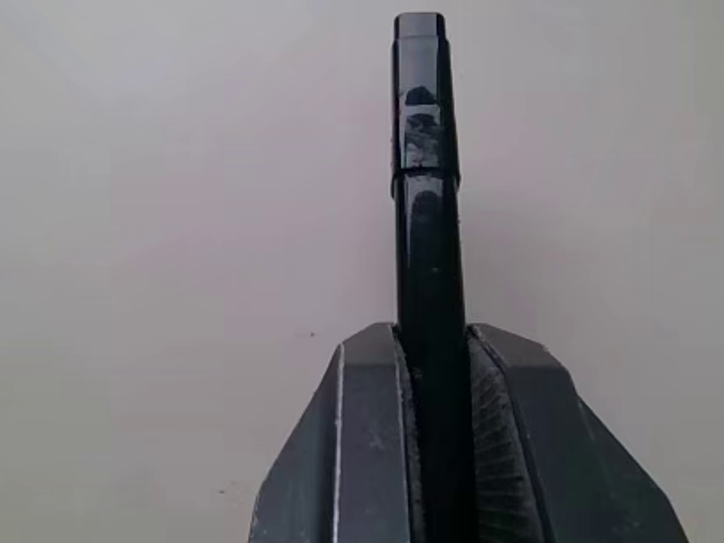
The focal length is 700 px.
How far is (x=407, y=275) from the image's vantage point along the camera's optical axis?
0.095m

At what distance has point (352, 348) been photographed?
3.34 inches

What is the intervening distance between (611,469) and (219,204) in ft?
0.299

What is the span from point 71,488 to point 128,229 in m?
0.050

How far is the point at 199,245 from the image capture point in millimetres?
129

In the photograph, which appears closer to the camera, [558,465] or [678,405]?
[558,465]

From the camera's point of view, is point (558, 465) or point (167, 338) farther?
point (167, 338)

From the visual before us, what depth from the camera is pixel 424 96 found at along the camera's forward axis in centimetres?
10.4

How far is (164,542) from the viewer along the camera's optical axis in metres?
0.098

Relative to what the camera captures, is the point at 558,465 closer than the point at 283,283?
Yes

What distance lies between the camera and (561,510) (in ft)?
0.201

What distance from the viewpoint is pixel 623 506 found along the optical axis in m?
0.062

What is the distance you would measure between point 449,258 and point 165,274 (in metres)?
0.057

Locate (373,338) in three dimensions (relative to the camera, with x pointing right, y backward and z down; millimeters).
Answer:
(1, -90, 9)

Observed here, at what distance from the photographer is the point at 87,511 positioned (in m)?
0.102

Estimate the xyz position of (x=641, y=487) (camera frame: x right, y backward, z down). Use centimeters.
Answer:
(2.5, -6.3, 2.0)

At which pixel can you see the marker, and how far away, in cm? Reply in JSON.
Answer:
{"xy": [424, 187], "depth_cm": 9.9}

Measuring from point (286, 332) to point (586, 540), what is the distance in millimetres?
68
